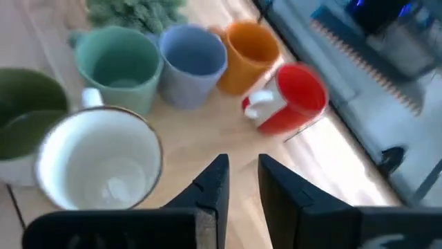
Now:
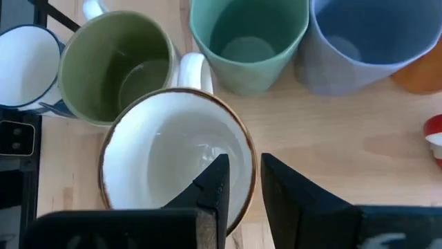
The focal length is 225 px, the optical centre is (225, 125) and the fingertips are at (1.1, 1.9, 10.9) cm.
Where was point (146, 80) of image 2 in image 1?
[29, 129]
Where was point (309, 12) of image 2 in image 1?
[160, 54]
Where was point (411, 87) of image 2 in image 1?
[230, 90]
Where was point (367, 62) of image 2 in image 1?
[200, 75]
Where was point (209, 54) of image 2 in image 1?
[100, 87]
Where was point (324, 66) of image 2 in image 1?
[178, 86]
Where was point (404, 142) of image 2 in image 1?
[239, 124]
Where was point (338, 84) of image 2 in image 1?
[190, 96]
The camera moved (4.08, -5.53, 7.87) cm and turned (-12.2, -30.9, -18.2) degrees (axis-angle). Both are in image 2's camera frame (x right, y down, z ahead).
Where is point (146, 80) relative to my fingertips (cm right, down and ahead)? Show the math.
Same point in image 1: (29, 129)
Lens distortion: small
Corrected for the turn = (29, 129) rotated by (12.2, 30.9, 18.2) degrees = (193, 52)
Disparity in x = 193 - 146 = 47 px
Pixels from centre = 193 - 225 = -32 px
Depth = (focal length * move right - pixels from centre * move ahead) / disparity = (225 * 4.08 - (-32) * 7.87) / 47 = (918 - (-251.84)) / 47 = 1169.84 / 47 = 24.9 cm
Right of the camera = (x - centre x) * depth / focal length = (146 - 225) * 24.9 / 225 = -8.7 cm
Down from the camera = (y - centre y) * depth / focal length = (80 - 125) * 24.9 / 225 = -5.0 cm
From the fingertips = (right, down, depth) - fingertips = (-8.7, -5.0, 24.9) - (1.1, 1.9, 10.9) = (-9.8, -6.9, 14.0) cm
Between the fingers? no
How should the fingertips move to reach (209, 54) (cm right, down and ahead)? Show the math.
Same point in image 1: (100, 87)
Lens distortion: small
Corrected for the turn = (100, 87) rotated by (12.2, 30.9, 18.2) degrees = (251, 25)
Disparity in x = 251 - 209 = 42 px
Pixels from centre = 251 - 225 = 26 px
Depth = (focal length * move right - pixels from centre * move ahead) / disparity = (225 * 4.08 - 26 * 7.87) / 42 = (918 - 204.62) / 42 = 713.38 / 42 = 17.0 cm
Right of the camera = (x - centre x) * depth / focal length = (209 - 225) * 17.0 / 225 = -1.2 cm
Down from the camera = (y - centre y) * depth / focal length = (54 - 125) * 17.0 / 225 = -5.4 cm
From the fingertips = (right, down, depth) - fingertips = (-1.2, -5.4, 17.0) - (1.1, 1.9, 10.9) = (-2.3, -7.3, 6.1) cm
Between the fingers? no
